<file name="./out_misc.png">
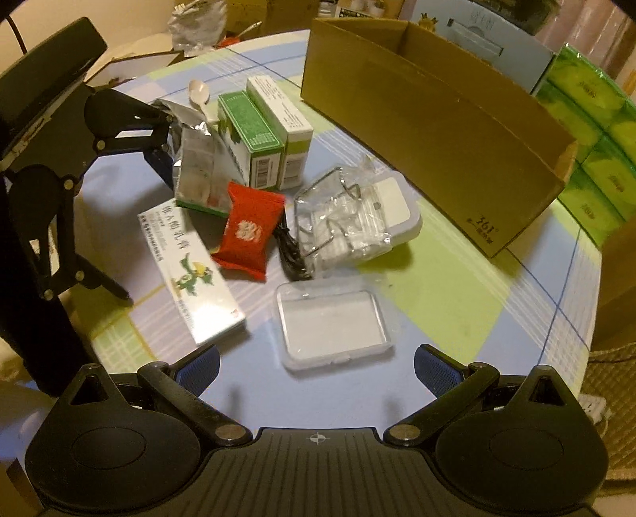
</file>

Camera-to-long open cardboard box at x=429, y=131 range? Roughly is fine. 254 millimeters.
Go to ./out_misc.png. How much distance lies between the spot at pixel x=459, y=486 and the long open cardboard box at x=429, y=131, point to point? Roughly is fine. 294 millimeters.
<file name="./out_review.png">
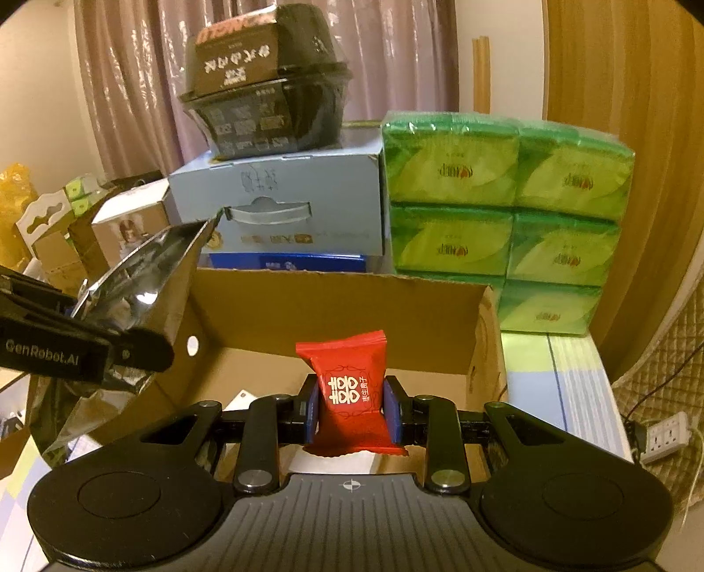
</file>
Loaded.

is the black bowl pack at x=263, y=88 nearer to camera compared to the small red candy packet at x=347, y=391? No.
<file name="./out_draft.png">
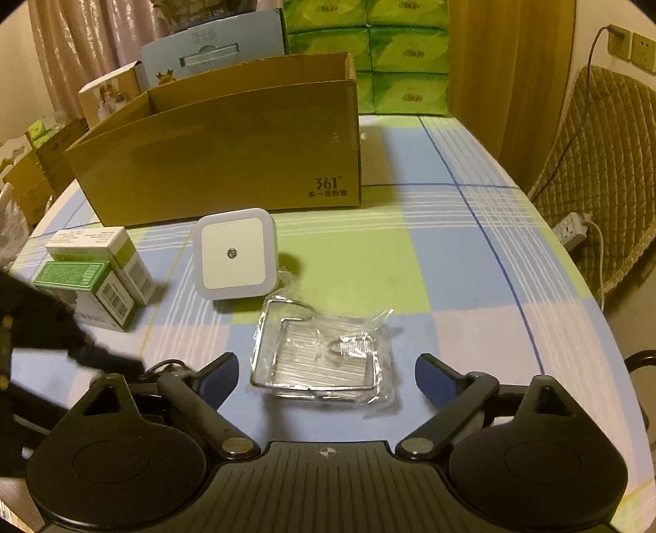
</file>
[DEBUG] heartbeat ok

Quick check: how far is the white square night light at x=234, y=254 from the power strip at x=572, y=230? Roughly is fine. 707 millimeters.
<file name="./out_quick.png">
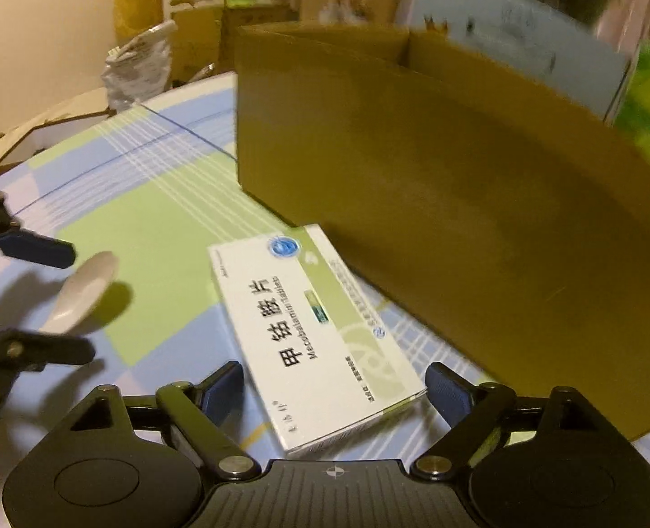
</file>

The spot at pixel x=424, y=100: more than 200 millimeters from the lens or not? No.
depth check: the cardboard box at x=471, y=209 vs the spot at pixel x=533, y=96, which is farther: The spot at pixel x=533, y=96.
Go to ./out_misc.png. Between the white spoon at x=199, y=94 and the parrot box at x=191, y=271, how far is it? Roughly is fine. 287 millimeters.
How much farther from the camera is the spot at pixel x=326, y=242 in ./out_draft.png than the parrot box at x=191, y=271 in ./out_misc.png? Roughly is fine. 71 millimeters.
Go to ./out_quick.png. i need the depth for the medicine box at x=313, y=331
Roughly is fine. 151 millimeters.
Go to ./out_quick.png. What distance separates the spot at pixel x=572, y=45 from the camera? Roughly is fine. 229 millimeters.
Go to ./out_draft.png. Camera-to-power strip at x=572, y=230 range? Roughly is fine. 520 millimeters.
